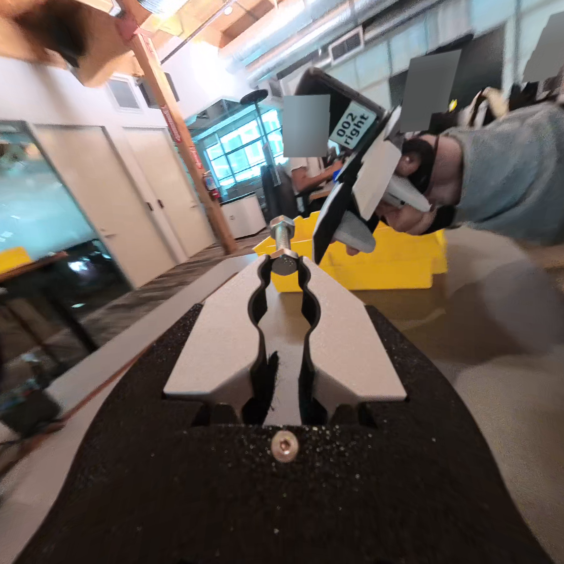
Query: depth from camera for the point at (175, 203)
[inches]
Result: 183.8 inches
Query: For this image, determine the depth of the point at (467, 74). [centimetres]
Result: 381.9 centimetres
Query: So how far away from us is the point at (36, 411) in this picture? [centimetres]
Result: 33.1 centimetres
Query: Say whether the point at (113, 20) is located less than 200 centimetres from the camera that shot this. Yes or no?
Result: No
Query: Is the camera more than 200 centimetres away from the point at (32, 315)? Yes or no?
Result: Yes
